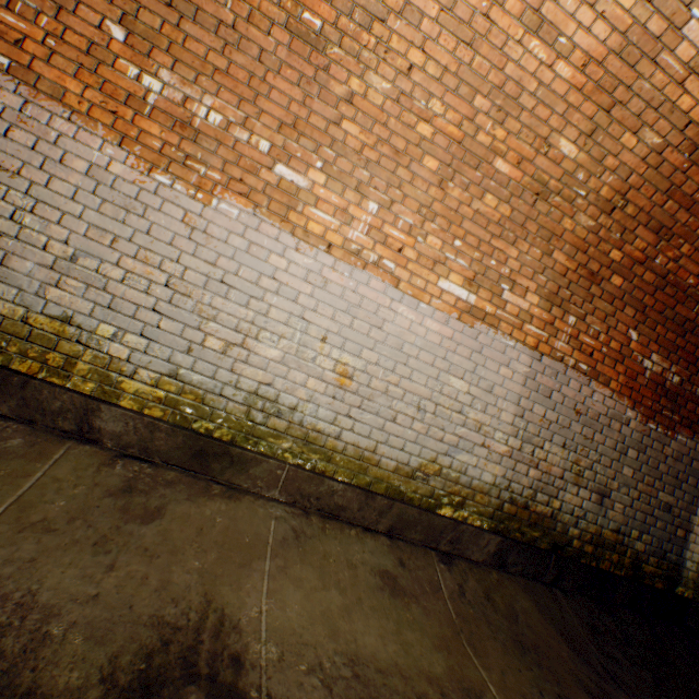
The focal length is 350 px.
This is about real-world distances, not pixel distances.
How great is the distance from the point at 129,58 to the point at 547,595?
5.02 m

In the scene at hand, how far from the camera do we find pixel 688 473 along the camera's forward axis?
12.3 ft

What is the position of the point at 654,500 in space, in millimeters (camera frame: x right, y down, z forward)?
(3144, 1558, 3600)

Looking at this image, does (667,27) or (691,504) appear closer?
(667,27)

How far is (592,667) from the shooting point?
2.36m

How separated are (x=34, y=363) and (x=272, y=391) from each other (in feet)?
4.77

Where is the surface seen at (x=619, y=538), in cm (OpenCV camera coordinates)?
(266, 186, 344)

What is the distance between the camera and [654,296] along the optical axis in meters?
3.53

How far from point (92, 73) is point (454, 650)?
13.8 feet

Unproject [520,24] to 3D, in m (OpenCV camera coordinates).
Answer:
(1.24, -2.36, 2.53)

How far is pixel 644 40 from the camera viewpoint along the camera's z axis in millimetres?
2533

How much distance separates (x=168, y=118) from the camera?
2.42m

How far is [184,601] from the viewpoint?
1.54 m

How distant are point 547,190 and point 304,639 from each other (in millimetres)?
3665

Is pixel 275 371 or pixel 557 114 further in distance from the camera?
pixel 557 114

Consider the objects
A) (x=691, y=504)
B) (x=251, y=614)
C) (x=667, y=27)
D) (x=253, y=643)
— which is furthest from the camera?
(x=691, y=504)

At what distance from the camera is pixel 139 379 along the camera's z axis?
231 cm

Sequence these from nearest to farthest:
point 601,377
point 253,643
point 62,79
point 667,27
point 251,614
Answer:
point 253,643
point 251,614
point 62,79
point 667,27
point 601,377

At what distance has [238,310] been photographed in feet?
8.25

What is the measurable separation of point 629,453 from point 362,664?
11.1 feet

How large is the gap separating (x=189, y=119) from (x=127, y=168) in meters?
0.56

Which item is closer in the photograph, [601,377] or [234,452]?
[234,452]

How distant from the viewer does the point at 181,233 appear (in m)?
2.43
